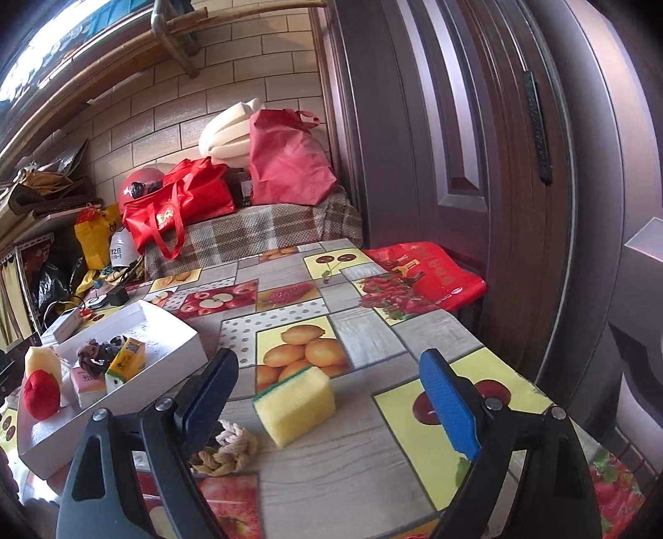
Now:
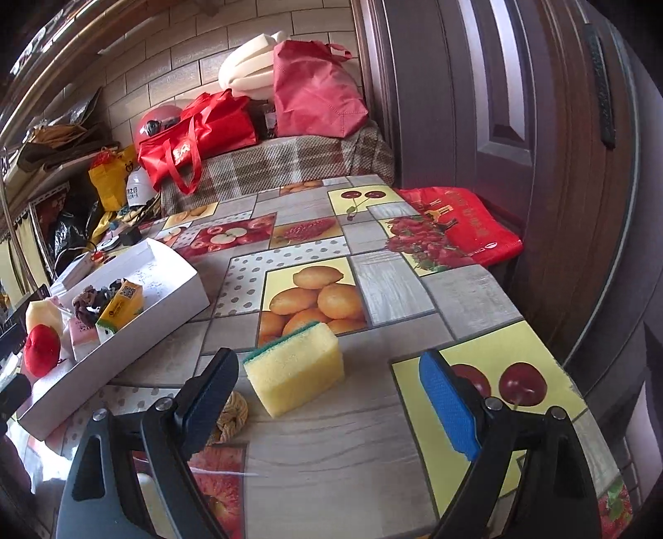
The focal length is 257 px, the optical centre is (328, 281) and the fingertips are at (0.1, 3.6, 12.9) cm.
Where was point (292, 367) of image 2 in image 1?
[294, 401]
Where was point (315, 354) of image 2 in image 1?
[312, 390]
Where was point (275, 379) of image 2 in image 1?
[281, 412]
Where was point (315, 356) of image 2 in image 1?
[313, 392]
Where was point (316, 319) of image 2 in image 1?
[307, 366]
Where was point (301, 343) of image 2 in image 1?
[300, 382]
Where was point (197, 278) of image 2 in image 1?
[197, 337]
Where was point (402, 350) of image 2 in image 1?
[381, 384]
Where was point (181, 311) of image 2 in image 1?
[183, 367]
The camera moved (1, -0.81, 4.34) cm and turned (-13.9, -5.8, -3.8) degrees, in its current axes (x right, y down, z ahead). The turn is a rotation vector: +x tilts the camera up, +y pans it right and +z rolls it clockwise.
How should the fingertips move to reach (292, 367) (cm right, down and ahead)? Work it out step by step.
Same point in image 1: (294, 401)
Lens distortion: too large to triangulate
Estimated depth ≈ 13.9 cm
Right of the camera ≈ -2.1 cm
Down from the camera ≈ 4.9 cm
Offset = (right, down, depth) - fingertips = (-2.1, 4.9, 13.9) - (0.1, 3.6, 12.9) = (-2.2, 1.3, 1.0) cm
Between the fingers? maybe
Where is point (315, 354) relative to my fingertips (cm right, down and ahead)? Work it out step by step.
Same point in image 1: (312, 390)
Lens distortion: too large to triangulate
Estimated depth ≈ 14.4 cm
Right of the camera = (x - centre x) × depth / focal length = (315 - 328) × 14.4 / 257 = -0.7 cm
Down from the camera = (y - centre y) × depth / focal length = (354 - 281) × 14.4 / 257 = 4.1 cm
Offset = (right, down, depth) - fingertips = (-0.7, 4.1, 14.4) - (0.1, 3.6, 12.9) = (-0.8, 0.5, 1.5) cm
Between the fingers? maybe
